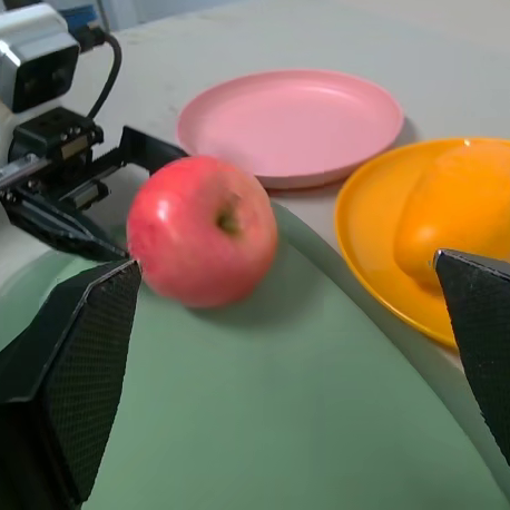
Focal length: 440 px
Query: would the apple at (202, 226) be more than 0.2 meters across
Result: Nope.
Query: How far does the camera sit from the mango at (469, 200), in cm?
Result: Approximately 22.1 centimeters.
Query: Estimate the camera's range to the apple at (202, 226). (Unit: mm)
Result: Approximately 213 millimeters.
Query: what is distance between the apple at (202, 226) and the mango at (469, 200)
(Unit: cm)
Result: Approximately 13.5 centimeters.
